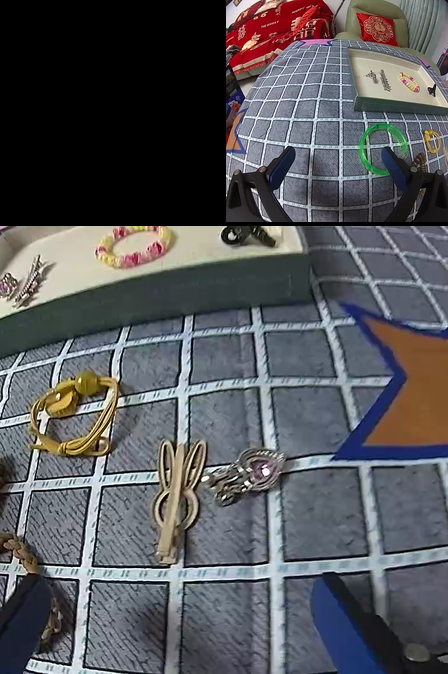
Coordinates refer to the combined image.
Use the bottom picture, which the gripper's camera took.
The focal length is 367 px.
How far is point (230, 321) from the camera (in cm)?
19.0
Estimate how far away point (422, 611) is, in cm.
10.8
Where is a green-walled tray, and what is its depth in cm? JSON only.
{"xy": [130, 304], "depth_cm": 19.2}
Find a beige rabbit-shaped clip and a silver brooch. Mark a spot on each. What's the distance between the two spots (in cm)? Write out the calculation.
Beige rabbit-shaped clip: at (178, 494), depth ≈ 15.0 cm
Silver brooch: at (249, 475), depth ≈ 14.6 cm
Difference across the image ≈ 3.0 cm
Depth difference = 15.0 - 14.6 = 0.4 cm
Distance = √(difference across the image² + depth difference²) = √(3.0² + 0.4²) = 3.0 cm
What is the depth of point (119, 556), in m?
0.148
